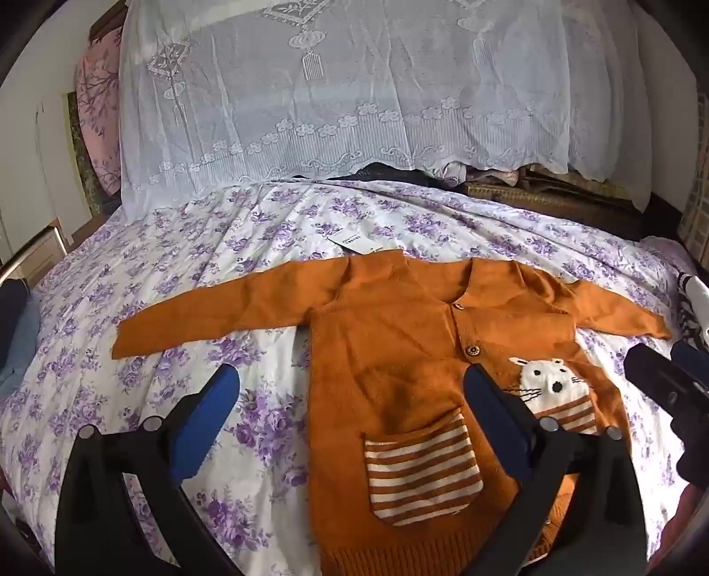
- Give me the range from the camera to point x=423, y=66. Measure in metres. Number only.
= 0.489
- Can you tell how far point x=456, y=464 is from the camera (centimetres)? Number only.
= 14.9
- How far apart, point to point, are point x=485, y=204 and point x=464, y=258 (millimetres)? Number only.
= 168
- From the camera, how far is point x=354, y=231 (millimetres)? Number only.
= 469
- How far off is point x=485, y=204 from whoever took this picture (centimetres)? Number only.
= 47.1
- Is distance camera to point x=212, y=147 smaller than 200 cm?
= Yes
